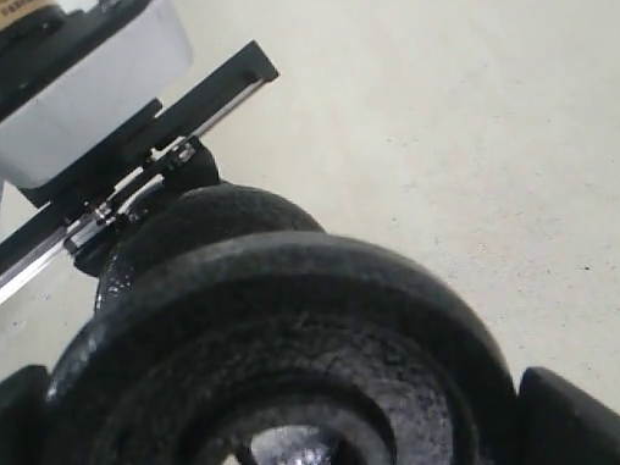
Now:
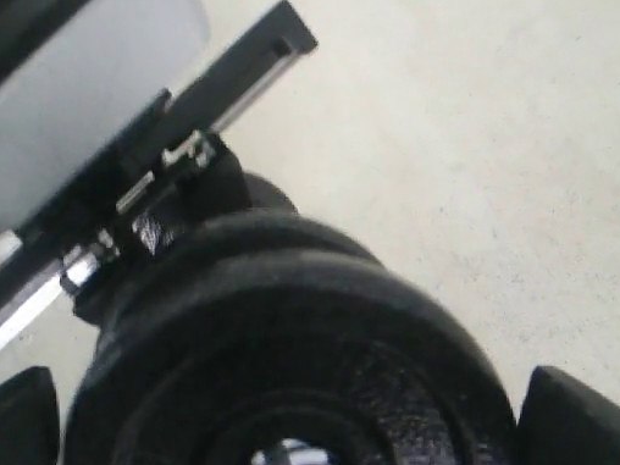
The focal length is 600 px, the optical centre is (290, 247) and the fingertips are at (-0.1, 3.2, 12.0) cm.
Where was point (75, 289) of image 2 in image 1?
[75, 250]
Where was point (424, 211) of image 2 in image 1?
[378, 220]
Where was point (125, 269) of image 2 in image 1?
[118, 232]
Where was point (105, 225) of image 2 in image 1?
[105, 199]
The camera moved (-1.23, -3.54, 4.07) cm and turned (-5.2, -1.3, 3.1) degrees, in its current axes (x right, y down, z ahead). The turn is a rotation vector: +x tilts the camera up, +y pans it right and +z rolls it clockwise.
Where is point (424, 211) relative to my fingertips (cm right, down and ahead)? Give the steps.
In image 1: (378, 220)
Lens distortion: small
Without the rotation = (378, 220) rotated by (5.2, 1.3, -3.1) degrees = (390, 160)
Parallax in y = 160 - 211 = -51 px
Pixels from centre = 160 - 247 = -87 px
Depth = (focal length * move down - pixels from centre * move ahead) / parallax = (600 * (-3.54) - (-87) * 4.07) / (-51) = (-2124 - (-354.09)) / (-51) = -1769.91 / (-51) = 34.7 cm
Right of the camera = (x - centre x) * depth / focal length = (424 - 290) * 34.7 / 600 = 7.7 cm
Down from the camera = (y - centre y) * depth / focal length = (211 - 247) * 34.7 / 600 = -2.1 cm
From the fingertips = (right, down, depth) - fingertips = (7.7, -2.1, 34.7) - (-0.1, 3.2, 12.0) = (7.8, -5.3, 22.7) cm
Would the fingertips close on that exact spot? no
